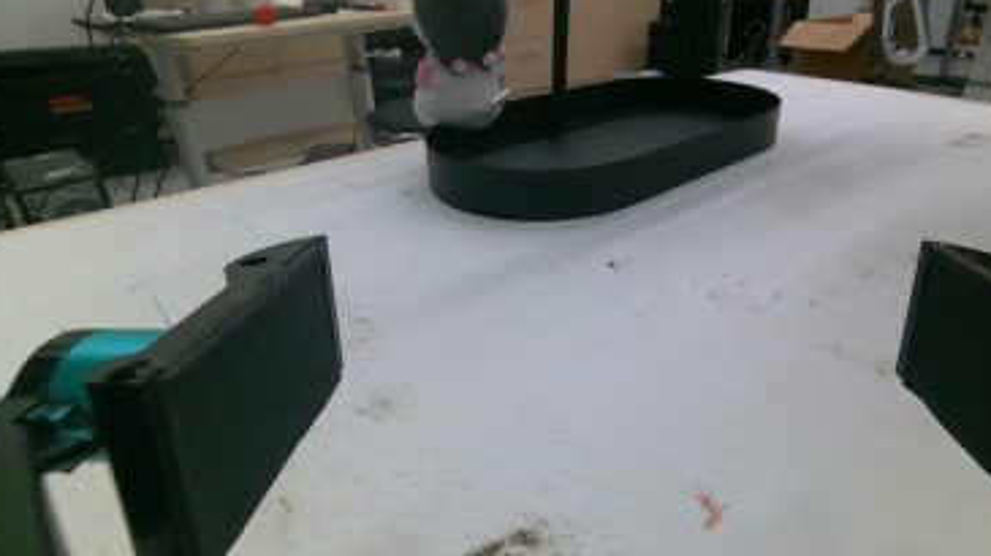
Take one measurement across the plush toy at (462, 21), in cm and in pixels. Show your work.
Actual size ≈ 5.3 cm
Edge pixels: (416, 21), (506, 21)
Apparent size = 506 - 416 = 90 px
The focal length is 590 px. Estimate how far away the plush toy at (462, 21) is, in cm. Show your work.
Depth = focal length × actual size / apparent size = 590 × 5.3 / 90 = 34.7 cm
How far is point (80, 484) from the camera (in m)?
0.166
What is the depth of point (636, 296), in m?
0.253
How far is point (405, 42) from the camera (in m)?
2.283
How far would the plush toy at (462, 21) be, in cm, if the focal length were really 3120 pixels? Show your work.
Depth = focal length × actual size / apparent size = 3120 × 5.3 / 90 = 183.7 cm
